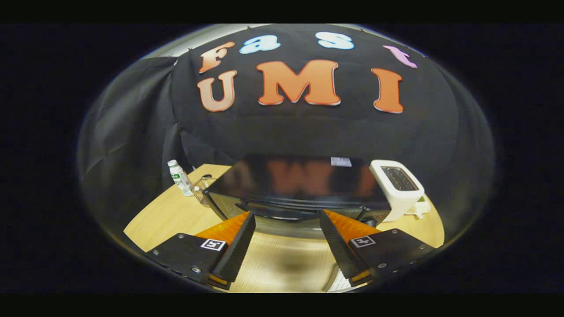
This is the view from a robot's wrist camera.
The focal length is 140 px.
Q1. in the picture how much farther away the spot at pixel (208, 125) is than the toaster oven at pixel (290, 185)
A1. about 0.508 metres

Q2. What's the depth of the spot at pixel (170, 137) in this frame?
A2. about 0.856 metres

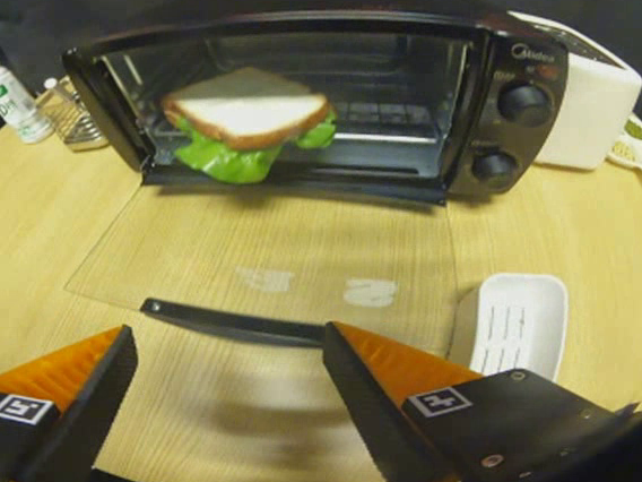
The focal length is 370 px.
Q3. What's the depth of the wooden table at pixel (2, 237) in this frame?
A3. about 0.333 metres

